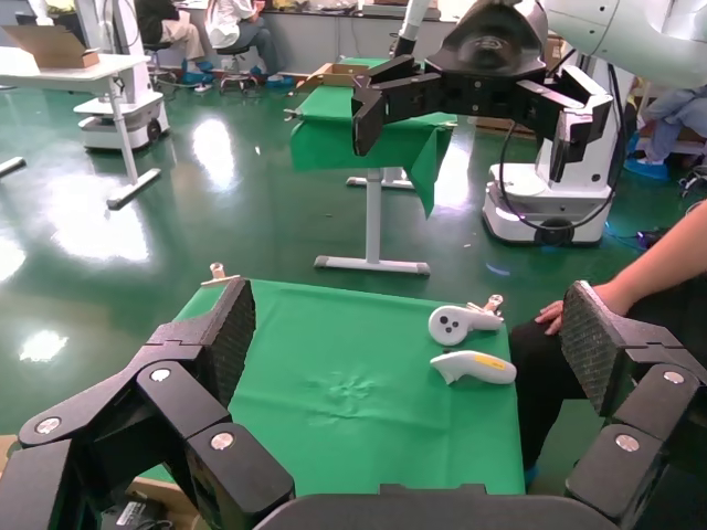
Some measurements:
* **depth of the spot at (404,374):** 76.6 centimetres.
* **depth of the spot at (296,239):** 283.8 centimetres.
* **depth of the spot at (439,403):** 71.8 centimetres.
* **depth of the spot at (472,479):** 61.3 centimetres.
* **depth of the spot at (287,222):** 301.0 centimetres.
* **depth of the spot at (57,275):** 253.6 centimetres.
